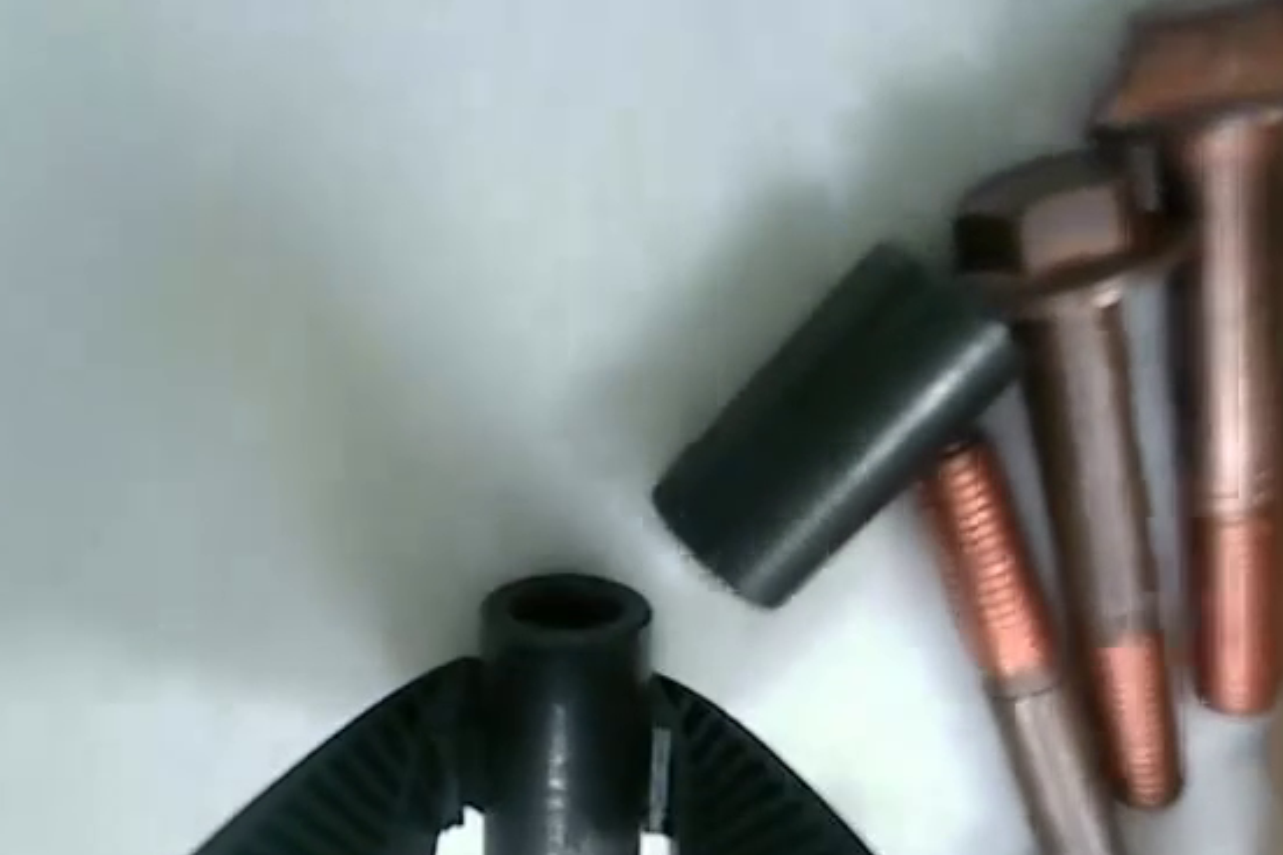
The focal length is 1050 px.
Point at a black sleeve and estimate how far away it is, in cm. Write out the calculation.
Location: (564, 846)
Edges: (487, 748), (669, 748)
Size in pixels = 669 - 487 = 182 px
Physical size ~ 2.0 cm
Depth = focal length * physical size / size in pixels = 1050 * 2.0 / 182 = 11.5 cm
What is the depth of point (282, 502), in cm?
11.1
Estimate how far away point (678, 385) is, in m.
0.108
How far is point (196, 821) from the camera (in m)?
0.128
